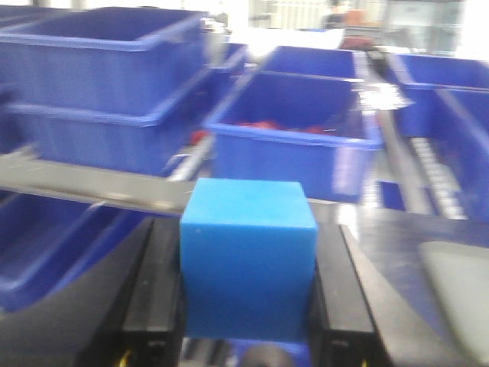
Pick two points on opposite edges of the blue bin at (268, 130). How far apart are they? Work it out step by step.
Actual size ~ 34.4 cm
Edge pixels: (205, 121), (381, 146)
Size in pixels = sqrt((381 - 205)**2 + (146 - 121)**2) = 178 px
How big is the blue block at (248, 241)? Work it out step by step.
Actual size ~ 4.6 cm
Edge pixels: (244, 338), (251, 180)
Size in pixels = sqrt((251 - 244)**2 + (338 - 180)**2) = 158 px
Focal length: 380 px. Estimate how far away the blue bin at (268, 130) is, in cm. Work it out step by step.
Distance = focal length * actual size / size in pixels = 380 * 34.4 / 178 = 73.4 cm
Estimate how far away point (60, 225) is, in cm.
117.3
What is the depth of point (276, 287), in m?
0.10
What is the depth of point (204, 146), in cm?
105.0
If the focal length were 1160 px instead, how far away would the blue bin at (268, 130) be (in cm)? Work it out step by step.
Distance = focal length * actual size / size in pixels = 1160 * 34.4 / 178 = 224.2 cm
